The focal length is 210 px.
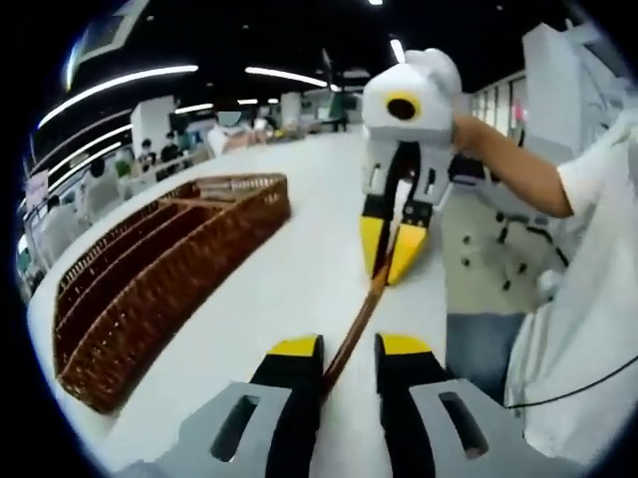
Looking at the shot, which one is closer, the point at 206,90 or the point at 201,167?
the point at 201,167

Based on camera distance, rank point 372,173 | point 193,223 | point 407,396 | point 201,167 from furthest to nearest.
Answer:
point 201,167, point 193,223, point 372,173, point 407,396

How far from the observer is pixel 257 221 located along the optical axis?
21.5 centimetres

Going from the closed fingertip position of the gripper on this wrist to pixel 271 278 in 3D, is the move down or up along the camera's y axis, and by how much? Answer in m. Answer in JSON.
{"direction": "up", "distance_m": 0.023}

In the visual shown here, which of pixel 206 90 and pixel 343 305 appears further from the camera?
pixel 206 90

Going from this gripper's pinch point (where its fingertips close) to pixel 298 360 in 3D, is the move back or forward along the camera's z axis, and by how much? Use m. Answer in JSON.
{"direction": "back", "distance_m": 0.042}

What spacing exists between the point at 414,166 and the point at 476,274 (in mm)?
1278

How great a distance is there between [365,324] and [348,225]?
0.439ft

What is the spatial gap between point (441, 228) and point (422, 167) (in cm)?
9.7

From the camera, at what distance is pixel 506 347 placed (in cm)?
25.5

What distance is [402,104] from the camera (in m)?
0.13

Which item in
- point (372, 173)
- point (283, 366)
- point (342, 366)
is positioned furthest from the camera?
point (372, 173)

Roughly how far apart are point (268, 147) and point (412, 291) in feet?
3.62

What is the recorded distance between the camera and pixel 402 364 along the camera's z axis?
7.5 centimetres

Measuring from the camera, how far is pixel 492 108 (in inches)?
117.82

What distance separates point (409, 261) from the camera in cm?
15.4

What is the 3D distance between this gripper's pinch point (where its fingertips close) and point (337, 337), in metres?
0.007

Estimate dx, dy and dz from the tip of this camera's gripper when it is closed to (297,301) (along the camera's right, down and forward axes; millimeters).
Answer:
(-28, -9, 26)

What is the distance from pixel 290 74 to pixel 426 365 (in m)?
4.95

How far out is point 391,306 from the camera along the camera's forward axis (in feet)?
0.47

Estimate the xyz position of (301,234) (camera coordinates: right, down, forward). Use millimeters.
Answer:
(-41, -12, 230)

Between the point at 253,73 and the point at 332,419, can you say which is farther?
the point at 253,73

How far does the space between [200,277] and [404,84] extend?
225 mm

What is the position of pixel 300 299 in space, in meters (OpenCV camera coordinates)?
(-0.029, 0.040, 0.153)

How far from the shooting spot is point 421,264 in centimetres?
17.9

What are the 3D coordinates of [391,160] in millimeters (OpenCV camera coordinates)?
(46, -75, 172)

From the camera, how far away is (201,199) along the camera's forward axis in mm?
339
